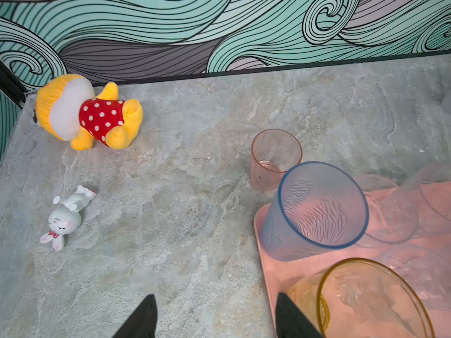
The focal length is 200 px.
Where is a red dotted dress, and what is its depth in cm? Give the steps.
Position in the image: (101, 113)
Endpoints: (79, 120), (123, 123)
Size in the image = sqrt((123 - 79)^2 + (123 - 120)^2) = 44 px
Physical size: about 7.8 cm
Distance from the camera = focal length * physical size / size in the image = 200 * 7.8 / 44 = 35.5 cm
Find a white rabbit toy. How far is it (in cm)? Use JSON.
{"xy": [64, 220], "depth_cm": 30.2}
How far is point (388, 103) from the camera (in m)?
0.443
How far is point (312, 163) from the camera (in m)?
0.209
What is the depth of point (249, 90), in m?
0.463
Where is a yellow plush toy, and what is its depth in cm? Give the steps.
Position in the image: (80, 117)
Endpoints: (80, 150), (93, 89)
Size in the image = sqrt((93 - 80)^2 + (150 - 89)^2) = 62 px
Physical size: about 11.0 cm
Distance from the camera = focal length * physical size / size in the image = 200 * 11.0 / 62 = 35.5 cm
